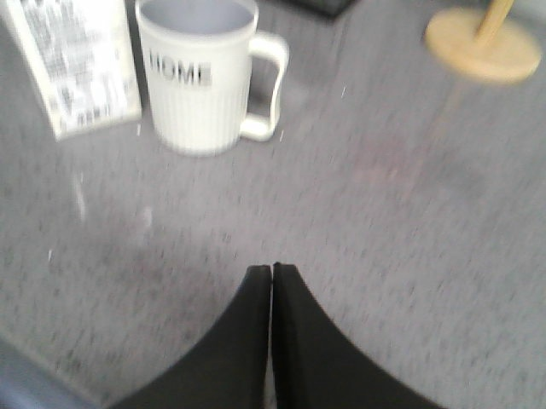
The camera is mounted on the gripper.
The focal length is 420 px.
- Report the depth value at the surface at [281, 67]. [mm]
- about 303 millimetres
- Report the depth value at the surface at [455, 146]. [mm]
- about 383 millimetres
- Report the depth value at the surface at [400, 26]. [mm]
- about 538 millimetres
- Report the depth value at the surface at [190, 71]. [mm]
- about 282 millimetres
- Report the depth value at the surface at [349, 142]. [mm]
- about 369 millimetres
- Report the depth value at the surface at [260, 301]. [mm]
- about 91 millimetres
